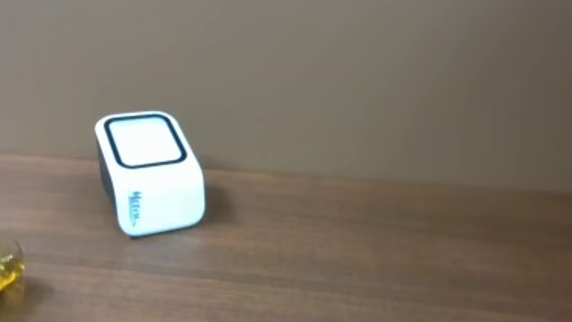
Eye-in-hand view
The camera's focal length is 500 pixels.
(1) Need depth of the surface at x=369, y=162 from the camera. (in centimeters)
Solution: 62.6
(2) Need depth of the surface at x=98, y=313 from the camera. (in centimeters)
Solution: 36.6
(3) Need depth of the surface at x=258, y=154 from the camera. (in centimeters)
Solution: 62.5
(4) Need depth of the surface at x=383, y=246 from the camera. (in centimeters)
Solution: 49.3
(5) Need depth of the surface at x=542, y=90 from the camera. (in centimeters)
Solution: 58.3
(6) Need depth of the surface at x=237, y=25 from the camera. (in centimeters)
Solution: 55.9
